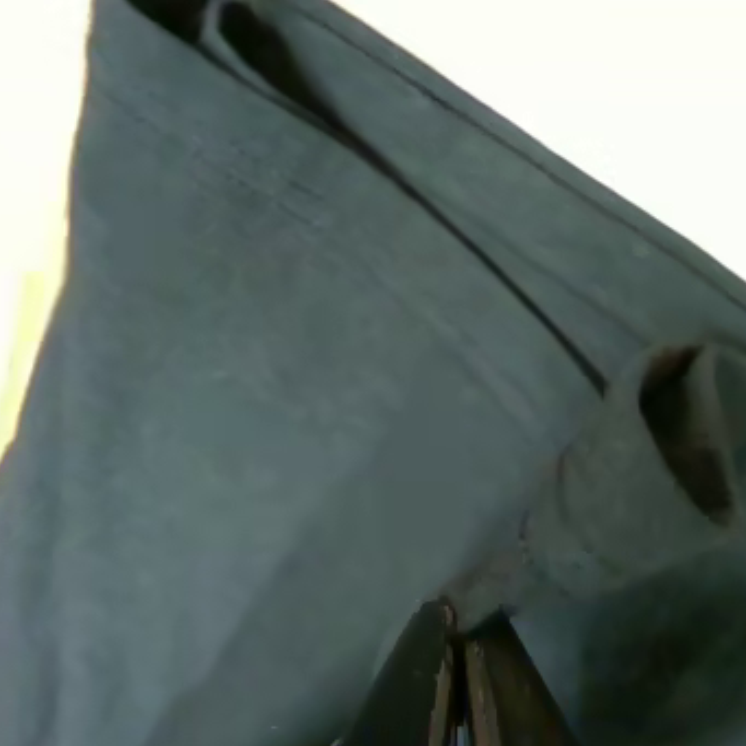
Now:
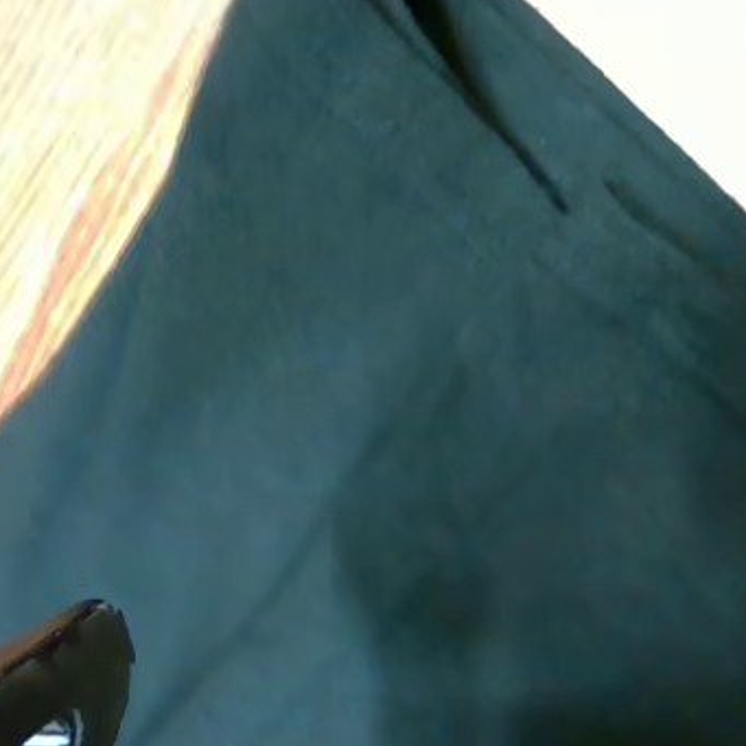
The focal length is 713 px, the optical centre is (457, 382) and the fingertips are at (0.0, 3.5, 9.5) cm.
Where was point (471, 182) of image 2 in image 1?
[324, 184]
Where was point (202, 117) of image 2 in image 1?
[81, 172]
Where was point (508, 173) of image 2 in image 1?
[353, 169]
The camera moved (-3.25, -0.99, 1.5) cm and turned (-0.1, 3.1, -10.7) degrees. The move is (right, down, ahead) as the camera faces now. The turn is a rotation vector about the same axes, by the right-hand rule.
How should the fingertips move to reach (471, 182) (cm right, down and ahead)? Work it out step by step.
Match in image 1: (324, 184)
Lens distortion: small
Corrected for the turn = (324, 184) rotated by (0.1, -3.1, 10.7) degrees = (324, 156)
Shift in x = 324 − 471 = -147 px
Pixels from centre = 324 − 457 = -133 px
Depth = (focal length × move right − pixels from centre × move ahead) / shift = (713 × (-3.25) − (-133) × 1.5) / (-147) = (-2317.25 − (-199.5)) / (-147) = -2117.75 / (-147) = 14.4 cm
Right of the camera = (x − centre x) × depth / focal length = (471 − 457) × 14.4 / 713 = 0.3 cm
Down from the camera = (y − centre y) × depth / focal length = (182 − 382) × 14.4 / 713 = -4.0 cm
From the fingertips = (right, down, depth) − fingertips = (0.3, -4.0, 14.4) − (0.0, 3.5, 9.5) = (0.3, -7.5, 4.9) cm
Would closing now pinch that exact spot? no
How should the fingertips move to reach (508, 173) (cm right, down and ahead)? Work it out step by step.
Match in image 1: (353, 169)
Lens distortion: small
Corrected for the turn = (353, 169) rotated by (0.1, -3.1, 10.7) degrees = (355, 147)
Shift in x = 355 − 508 = -153 px
Pixels from centre = 355 − 457 = -102 px
Depth = (focal length × move right − pixels from centre × move ahead) / shift = (713 × (-3.25) − (-102) × 1.5) / (-153) = (-2317.25 − (-153)) / (-153) = -2164.25 / (-153) = 14.1 cm
Right of the camera = (x − centre x) × depth / focal length = (508 − 457) × 14.1 / 713 = 1.0 cm
Down from the camera = (y − centre y) × depth / focal length = (173 − 382) × 14.1 / 713 = -4.1 cm
From the fingertips = (right, down, depth) − fingertips = (1.0, -4.1, 14.1) − (0.0, 3.5, 9.5) = (1.0, -7.6, 4.6) cm
Would closing now pinch that exact spot? no
